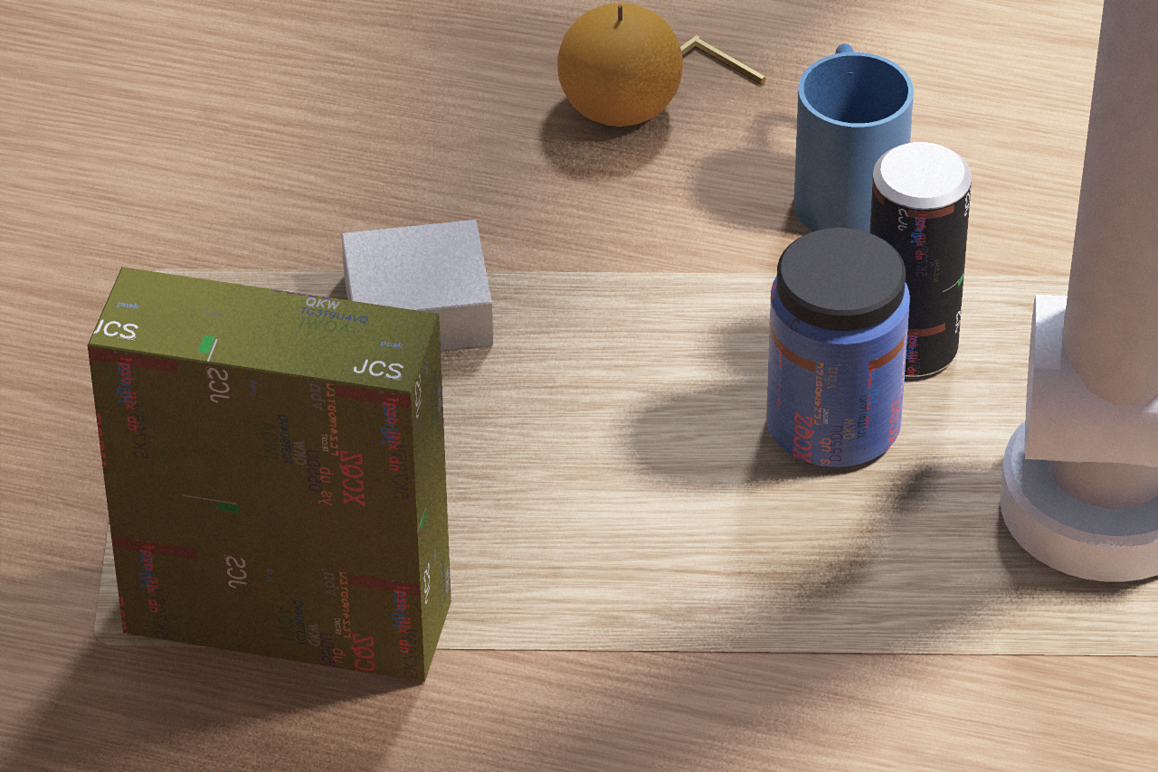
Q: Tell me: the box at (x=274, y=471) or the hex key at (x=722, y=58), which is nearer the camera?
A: the box
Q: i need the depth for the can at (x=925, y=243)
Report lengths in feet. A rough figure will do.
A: around 7 ft
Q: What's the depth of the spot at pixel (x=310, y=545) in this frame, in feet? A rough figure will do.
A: around 7 ft
